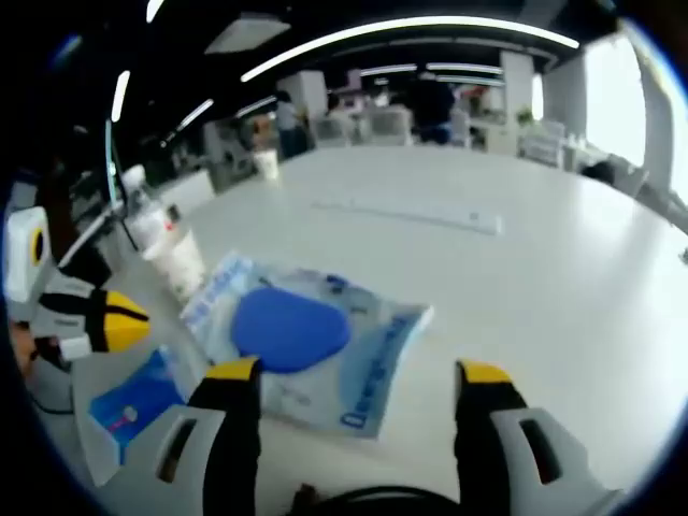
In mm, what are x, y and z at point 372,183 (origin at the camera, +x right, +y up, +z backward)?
(38, 164, -452)

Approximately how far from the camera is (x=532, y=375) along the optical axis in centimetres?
11.0

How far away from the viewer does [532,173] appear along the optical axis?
461mm

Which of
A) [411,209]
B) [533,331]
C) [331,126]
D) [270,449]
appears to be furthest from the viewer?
[331,126]

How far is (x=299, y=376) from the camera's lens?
13.6 cm

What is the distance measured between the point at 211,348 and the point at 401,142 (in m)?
2.479

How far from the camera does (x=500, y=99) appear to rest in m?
3.077

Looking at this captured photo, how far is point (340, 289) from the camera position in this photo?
7.76 inches

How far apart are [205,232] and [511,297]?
505mm

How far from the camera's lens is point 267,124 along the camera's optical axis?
3394 mm

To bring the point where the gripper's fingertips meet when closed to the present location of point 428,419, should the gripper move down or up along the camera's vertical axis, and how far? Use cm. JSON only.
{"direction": "down", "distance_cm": 4.1}

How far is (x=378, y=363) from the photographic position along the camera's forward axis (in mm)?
127

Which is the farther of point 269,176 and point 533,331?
point 269,176

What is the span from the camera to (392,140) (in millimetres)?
2185

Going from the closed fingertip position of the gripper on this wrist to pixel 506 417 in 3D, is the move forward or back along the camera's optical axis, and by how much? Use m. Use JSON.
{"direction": "back", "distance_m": 0.076}

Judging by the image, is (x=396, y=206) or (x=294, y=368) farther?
(x=396, y=206)

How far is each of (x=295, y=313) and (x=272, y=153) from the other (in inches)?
23.38

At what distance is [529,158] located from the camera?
1934 mm

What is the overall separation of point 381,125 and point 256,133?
2.631 m

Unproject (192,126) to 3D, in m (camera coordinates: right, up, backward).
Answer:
(-3.315, 2.805, -3.192)

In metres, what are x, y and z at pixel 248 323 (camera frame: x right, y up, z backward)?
(-0.088, -0.051, -0.172)

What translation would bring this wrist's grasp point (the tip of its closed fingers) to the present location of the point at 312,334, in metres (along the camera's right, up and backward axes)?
(-0.042, 0.003, -0.031)

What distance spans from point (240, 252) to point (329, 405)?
260mm

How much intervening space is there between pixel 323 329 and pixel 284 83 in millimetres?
4875

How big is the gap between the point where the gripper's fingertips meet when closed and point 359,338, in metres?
0.028

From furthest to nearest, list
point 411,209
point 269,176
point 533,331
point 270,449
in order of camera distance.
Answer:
point 269,176
point 411,209
point 533,331
point 270,449

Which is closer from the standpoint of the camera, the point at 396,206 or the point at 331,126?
the point at 396,206
